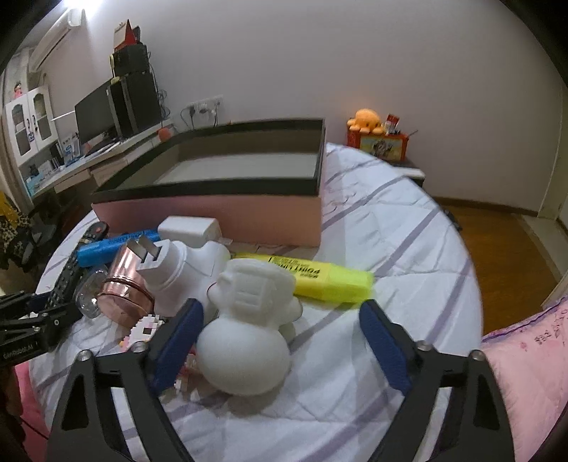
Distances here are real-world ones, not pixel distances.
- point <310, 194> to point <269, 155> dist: 21.9 centimeters
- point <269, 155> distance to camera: 33.3 centimeters
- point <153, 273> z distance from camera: 10.7 centimeters
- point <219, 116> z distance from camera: 114.2 centimeters
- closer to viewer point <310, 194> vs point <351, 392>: point <351, 392>
